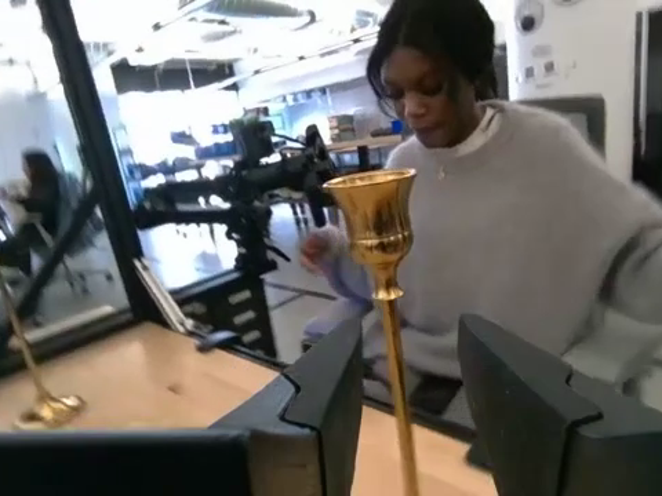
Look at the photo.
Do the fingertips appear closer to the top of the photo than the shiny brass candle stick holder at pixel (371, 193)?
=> Nope
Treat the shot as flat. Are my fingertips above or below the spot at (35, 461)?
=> Above
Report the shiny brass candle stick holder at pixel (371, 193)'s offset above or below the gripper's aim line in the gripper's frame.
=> 2.4cm up
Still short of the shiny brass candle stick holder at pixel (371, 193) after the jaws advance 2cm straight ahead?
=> Yep
